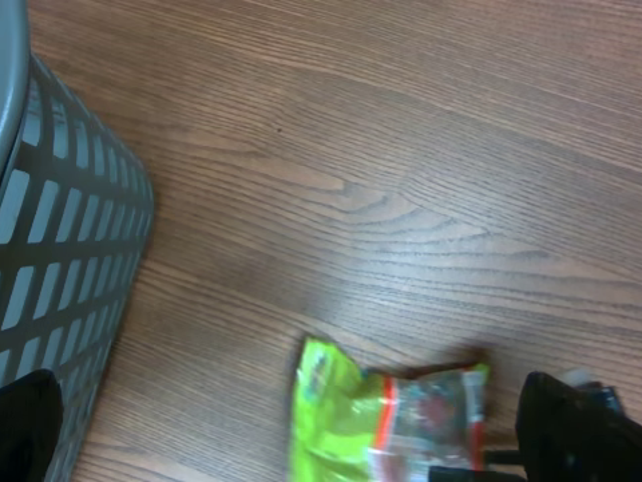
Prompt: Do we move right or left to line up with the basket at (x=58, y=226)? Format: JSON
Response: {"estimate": "left"}

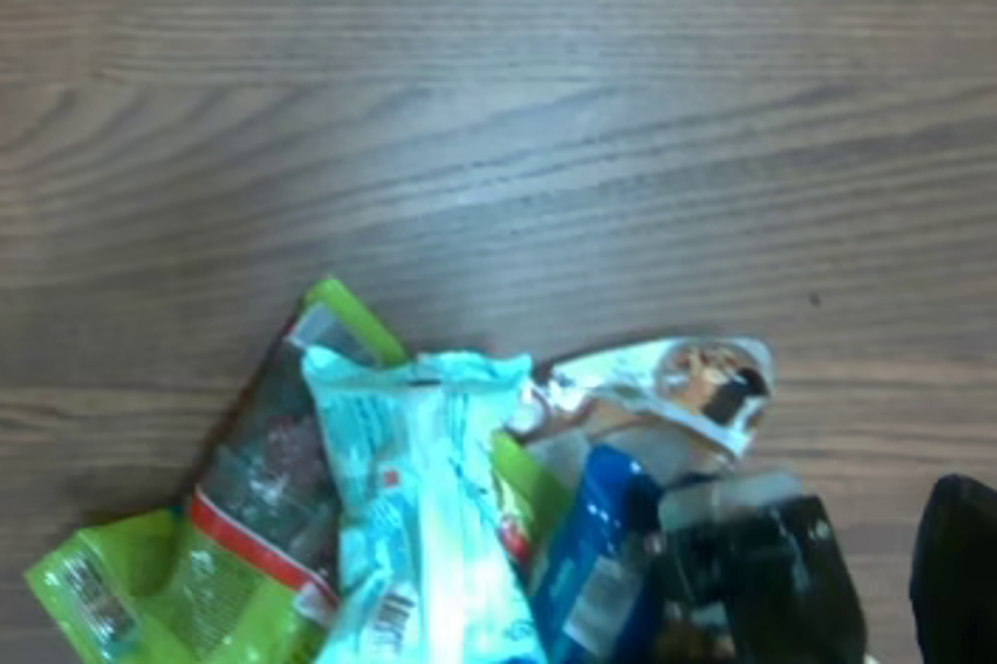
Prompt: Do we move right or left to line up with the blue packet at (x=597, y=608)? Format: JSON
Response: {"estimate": "right"}

